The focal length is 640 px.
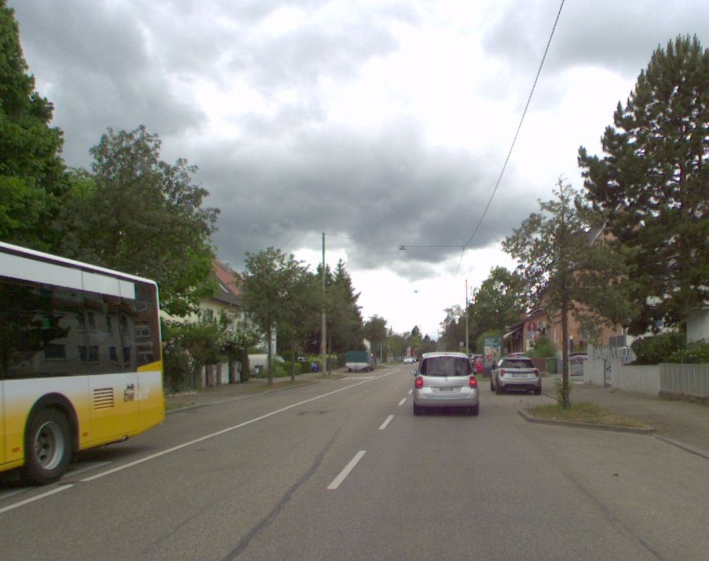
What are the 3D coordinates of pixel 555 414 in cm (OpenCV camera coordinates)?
(460, 299, 1383)

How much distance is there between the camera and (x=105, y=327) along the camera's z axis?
405 inches

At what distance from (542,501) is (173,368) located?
24.9 feet

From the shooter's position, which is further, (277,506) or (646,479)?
(646,479)

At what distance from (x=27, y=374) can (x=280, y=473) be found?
11.5 feet

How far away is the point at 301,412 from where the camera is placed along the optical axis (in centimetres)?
1750

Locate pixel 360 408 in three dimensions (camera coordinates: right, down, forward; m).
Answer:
(0.24, 3.67, 18.22)

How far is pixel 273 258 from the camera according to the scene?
32.3 m

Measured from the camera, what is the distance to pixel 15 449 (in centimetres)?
753

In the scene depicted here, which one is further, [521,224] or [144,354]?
[521,224]

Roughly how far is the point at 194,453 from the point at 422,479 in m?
4.51

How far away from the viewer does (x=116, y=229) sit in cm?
1600

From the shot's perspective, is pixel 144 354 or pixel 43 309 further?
pixel 43 309

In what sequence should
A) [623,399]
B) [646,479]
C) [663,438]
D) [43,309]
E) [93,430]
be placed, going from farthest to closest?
[623,399]
[43,309]
[663,438]
[93,430]
[646,479]

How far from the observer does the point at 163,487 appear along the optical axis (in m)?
7.85

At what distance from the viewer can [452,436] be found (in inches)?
458

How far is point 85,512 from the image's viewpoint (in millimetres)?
6649

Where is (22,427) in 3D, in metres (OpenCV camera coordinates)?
(-3.76, 1.70, 7.66)

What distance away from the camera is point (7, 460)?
736cm

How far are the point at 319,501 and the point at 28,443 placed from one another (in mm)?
3540

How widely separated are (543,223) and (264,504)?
11195 mm

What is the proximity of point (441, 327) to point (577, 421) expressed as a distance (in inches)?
2570

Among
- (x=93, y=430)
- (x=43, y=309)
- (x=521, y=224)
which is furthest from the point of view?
(x=521, y=224)
